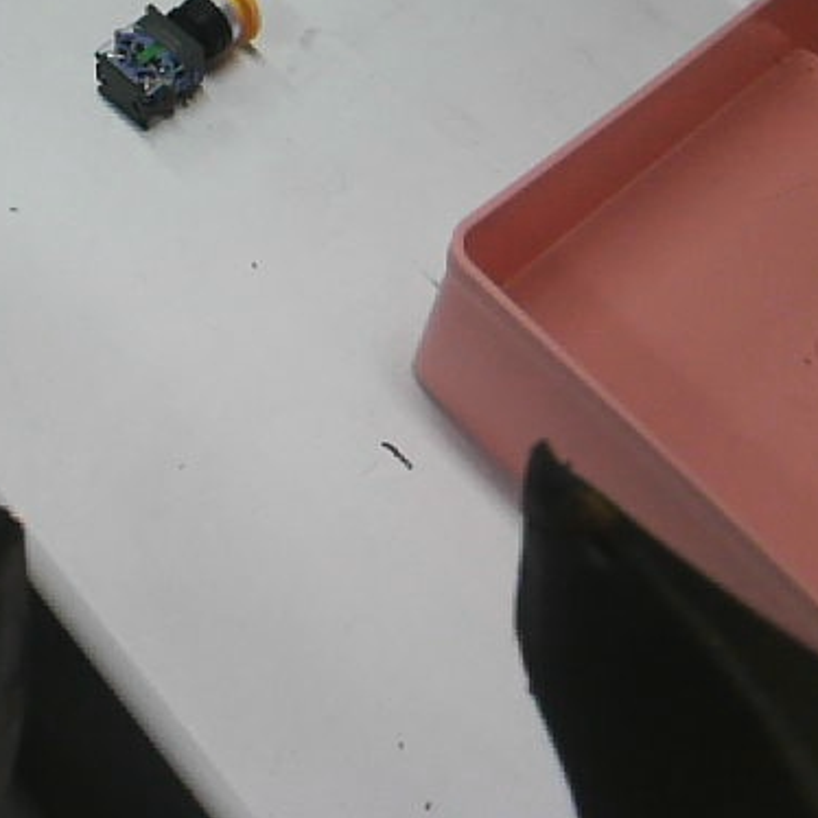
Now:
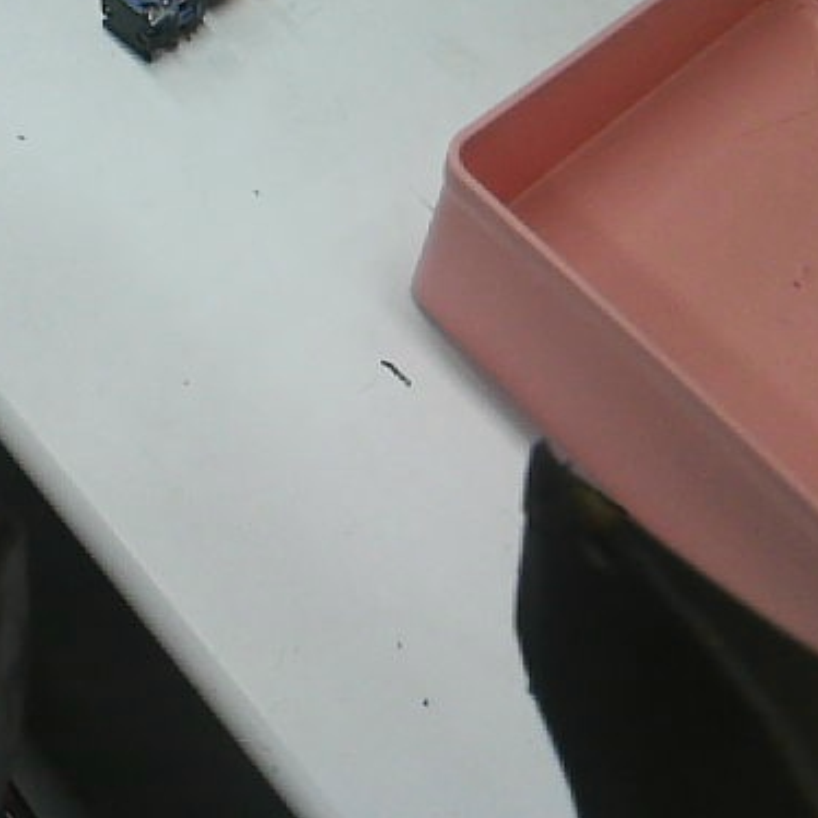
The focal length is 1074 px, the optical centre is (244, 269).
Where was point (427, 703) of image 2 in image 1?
[429, 806]
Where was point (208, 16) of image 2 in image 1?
[206, 82]
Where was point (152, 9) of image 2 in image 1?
[148, 78]
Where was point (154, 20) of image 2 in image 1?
[150, 90]
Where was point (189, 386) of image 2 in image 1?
[183, 471]
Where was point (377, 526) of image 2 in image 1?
[377, 621]
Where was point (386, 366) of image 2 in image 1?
[387, 448]
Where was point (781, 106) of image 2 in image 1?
[790, 173]
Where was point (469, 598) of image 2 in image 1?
[473, 698]
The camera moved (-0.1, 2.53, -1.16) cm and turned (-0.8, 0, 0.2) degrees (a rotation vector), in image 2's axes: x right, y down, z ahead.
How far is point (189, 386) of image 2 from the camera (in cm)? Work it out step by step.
Same point in image 1: (183, 471)
Lens distortion: small
Without the rotation = (183, 471) rotated by (0.8, 0, -0.2) degrees = (184, 456)
Shift in y = 456 - 386 = 70 px
Pixels from centre = 456 - 269 = 187 px
Depth = (focal length * move down - pixels from centre * move ahead) / shift = (1074 * 2.53 - 187 * (-1.16)) / 70 = (2717.22 - (-216.92)) / 70 = 2934.14 / 70 = 41.9 cm
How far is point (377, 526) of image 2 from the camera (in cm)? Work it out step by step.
Same point in image 1: (377, 621)
Lens distortion: small
Without the rotation = (377, 621) rotated by (0.8, 0, -0.2) degrees = (378, 604)
Shift in y = 604 - 526 = 78 px
Pixels from centre = 604 - 269 = 335 px
Depth = (focal length * move down - pixels from centre * move ahead) / shift = (1074 * 2.53 - 335 * (-1.16)) / 78 = (2717.22 - (-388.6)) / 78 = 3105.82 / 78 = 39.8 cm
